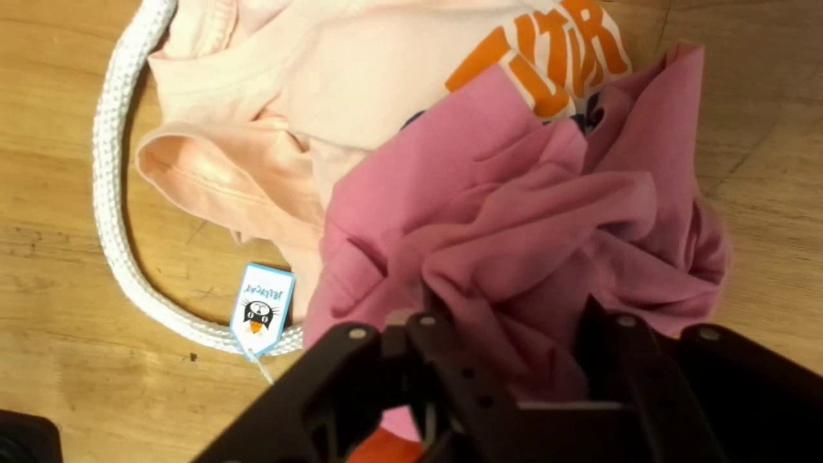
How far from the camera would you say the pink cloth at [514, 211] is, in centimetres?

13.7 cm

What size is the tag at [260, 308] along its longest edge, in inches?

2.2 in

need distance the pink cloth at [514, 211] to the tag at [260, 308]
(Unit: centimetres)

18.7 cm

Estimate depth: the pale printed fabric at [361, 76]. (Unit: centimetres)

19.2 cm

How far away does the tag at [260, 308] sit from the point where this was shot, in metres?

0.274 m

